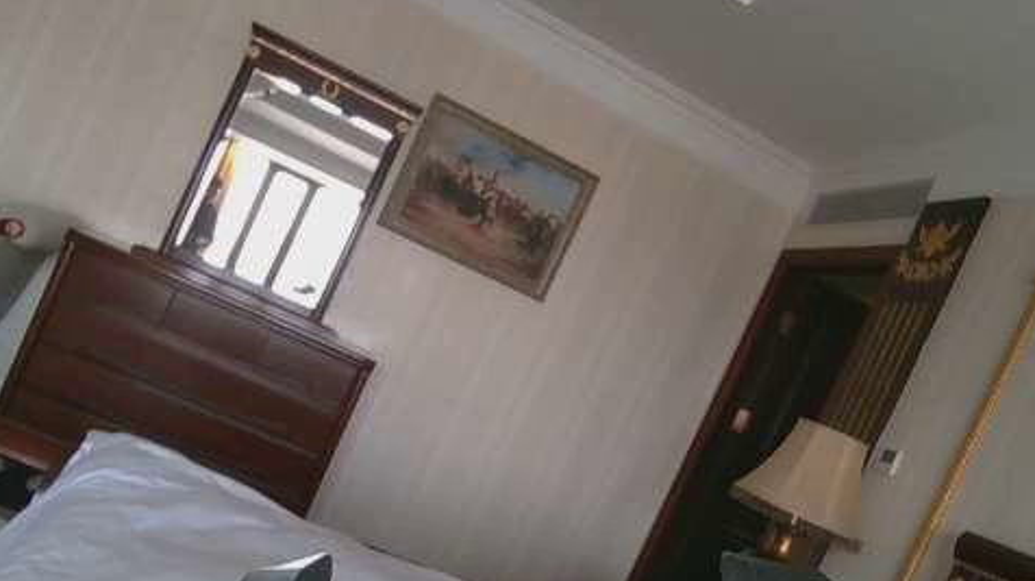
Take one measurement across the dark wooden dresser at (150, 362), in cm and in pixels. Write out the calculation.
Actual size: about 109.5 cm
Edges: (37, 313), (338, 444)
Size in the image = sqrt((338 - 37)^2 + (444 - 313)^2) = 328 px
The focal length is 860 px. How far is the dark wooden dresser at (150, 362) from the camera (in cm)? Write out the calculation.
Distance = focal length * actual size / size in the image = 860 * 109.5 / 328 = 287.1 cm
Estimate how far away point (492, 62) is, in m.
3.46
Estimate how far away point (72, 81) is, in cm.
315.4
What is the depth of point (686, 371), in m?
3.79
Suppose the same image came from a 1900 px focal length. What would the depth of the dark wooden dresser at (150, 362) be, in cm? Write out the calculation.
Distance = focal length * actual size / size in the image = 1900 * 109.5 / 328 = 634.3 cm
